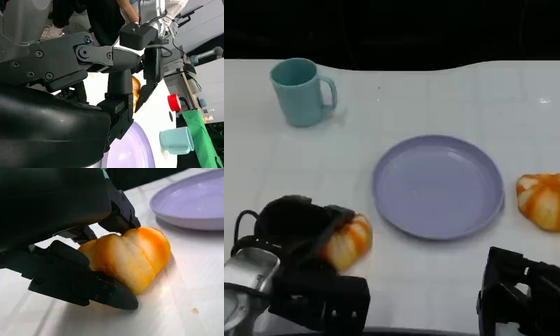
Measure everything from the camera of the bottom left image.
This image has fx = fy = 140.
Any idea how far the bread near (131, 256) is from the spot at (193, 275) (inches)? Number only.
2.3

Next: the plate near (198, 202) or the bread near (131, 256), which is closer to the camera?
bread

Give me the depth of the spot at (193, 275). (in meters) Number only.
0.122

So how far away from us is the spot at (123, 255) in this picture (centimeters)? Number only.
11.2

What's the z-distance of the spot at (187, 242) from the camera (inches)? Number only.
6.3

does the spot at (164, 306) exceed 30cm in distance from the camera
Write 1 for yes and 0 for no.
0

